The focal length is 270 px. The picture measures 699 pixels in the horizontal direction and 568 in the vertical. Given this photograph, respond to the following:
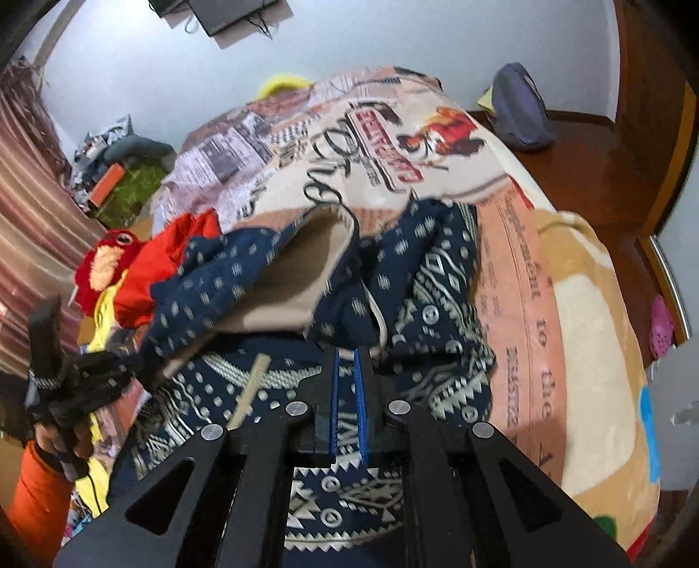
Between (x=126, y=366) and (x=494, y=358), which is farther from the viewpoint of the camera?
(x=126, y=366)

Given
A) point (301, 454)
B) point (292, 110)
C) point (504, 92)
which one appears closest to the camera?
point (301, 454)

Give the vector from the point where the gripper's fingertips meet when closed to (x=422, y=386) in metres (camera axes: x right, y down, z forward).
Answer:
(0.060, 0.037, 0.059)

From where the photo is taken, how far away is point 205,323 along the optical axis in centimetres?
22.4

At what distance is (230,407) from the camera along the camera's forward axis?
208mm

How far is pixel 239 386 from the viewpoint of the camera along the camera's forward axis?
0.22 metres

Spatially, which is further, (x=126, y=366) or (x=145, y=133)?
(x=145, y=133)

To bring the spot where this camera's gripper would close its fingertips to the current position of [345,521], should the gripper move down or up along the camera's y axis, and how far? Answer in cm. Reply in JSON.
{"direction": "down", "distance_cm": 9.5}

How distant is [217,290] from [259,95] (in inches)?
56.50

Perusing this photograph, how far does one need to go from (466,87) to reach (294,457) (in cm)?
162.3

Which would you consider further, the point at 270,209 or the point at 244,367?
the point at 270,209

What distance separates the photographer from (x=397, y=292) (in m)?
0.21

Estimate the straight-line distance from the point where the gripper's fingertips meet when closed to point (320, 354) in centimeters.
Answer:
9.9

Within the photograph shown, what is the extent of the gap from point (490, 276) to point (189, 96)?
1.72m

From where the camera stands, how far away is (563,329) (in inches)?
6.54

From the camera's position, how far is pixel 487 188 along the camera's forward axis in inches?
11.66

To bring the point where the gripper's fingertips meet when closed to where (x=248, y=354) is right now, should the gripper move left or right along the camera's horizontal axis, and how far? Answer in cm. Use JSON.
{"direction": "left", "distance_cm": 9.0}

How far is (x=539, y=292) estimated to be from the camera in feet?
0.63

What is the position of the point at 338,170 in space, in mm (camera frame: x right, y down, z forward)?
(-4, -173, 364)

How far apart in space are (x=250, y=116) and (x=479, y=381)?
0.77 meters

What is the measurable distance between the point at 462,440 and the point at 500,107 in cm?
144.1

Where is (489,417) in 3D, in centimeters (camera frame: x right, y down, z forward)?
(11.3, 9.8, 16.6)

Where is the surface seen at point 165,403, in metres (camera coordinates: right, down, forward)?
(-0.185, 0.120, 0.220)

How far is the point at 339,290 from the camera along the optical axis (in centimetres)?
18.4

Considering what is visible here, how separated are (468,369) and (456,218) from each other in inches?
5.42

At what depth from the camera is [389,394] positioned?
8.5 centimetres

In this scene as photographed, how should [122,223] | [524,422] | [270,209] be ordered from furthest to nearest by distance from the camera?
1. [122,223]
2. [270,209]
3. [524,422]
